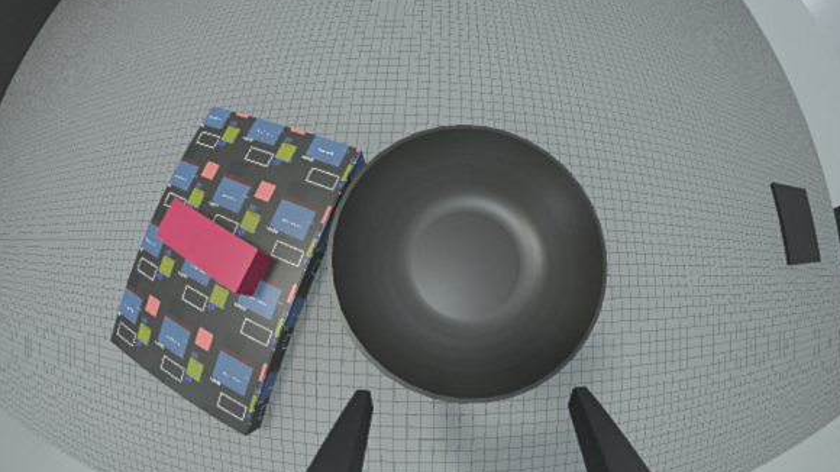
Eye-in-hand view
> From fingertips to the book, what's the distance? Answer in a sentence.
From the fingertips, the distance to the book comes to 0.183 m.
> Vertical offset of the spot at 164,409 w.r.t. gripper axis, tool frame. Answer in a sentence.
The up/down move of the end effector in its own frame that lines it up with the spot at 164,409 is 0.106 m down.
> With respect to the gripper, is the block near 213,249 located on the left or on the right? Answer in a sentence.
To bring the tool in line with the block near 213,249, nudge it left.
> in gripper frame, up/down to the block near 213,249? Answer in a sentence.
To bring the jaws onto the block near 213,249 vertically in the wrist view, the gripper should travel 0.018 m up.
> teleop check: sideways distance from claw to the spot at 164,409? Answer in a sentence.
To line the gripper up with the spot at 164,409, it needs to move 0.235 m left.
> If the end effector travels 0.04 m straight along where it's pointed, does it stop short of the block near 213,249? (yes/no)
yes
